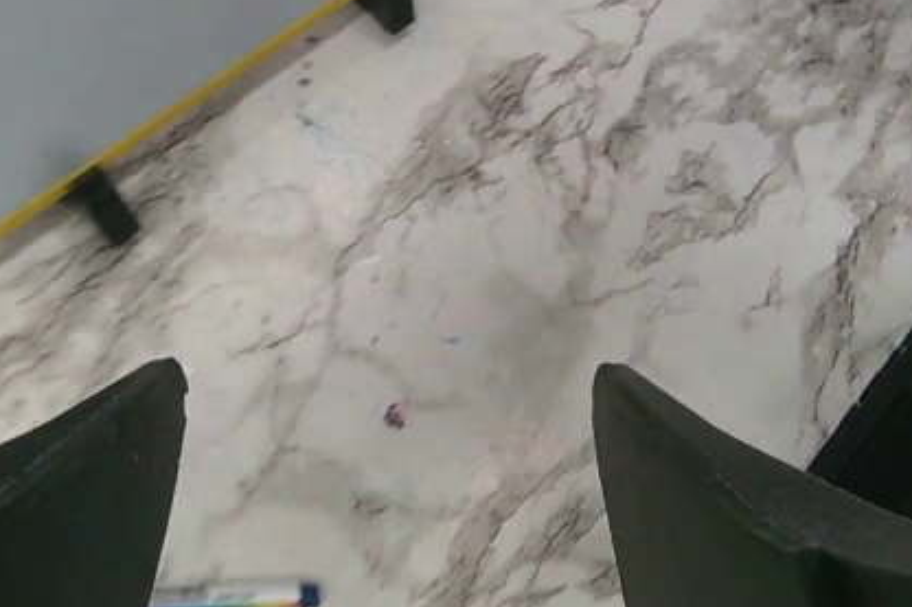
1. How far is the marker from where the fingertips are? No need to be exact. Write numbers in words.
Seven inches.
